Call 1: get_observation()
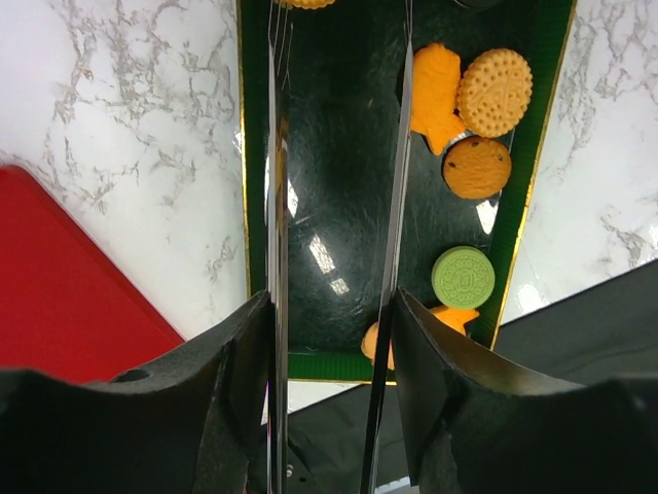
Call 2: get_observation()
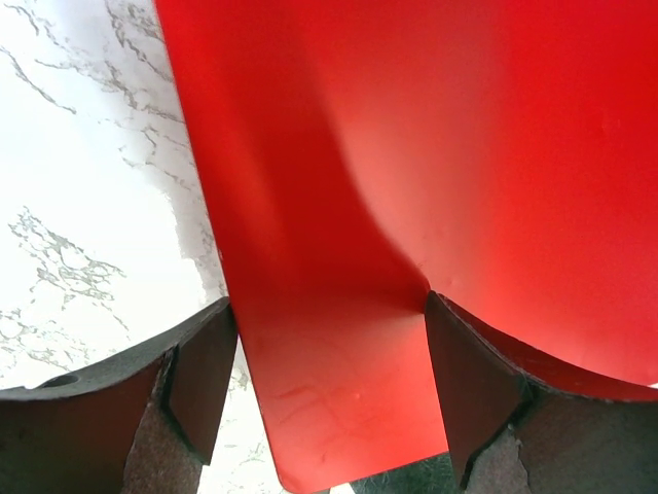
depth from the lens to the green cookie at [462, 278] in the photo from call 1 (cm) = 28.4
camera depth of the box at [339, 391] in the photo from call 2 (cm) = 15.1
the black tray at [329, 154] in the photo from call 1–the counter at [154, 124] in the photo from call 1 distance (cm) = 11.5
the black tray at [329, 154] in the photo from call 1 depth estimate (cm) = 26.5
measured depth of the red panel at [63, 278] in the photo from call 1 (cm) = 29.7
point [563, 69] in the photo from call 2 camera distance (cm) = 14.3
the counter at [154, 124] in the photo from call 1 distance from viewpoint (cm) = 26.0
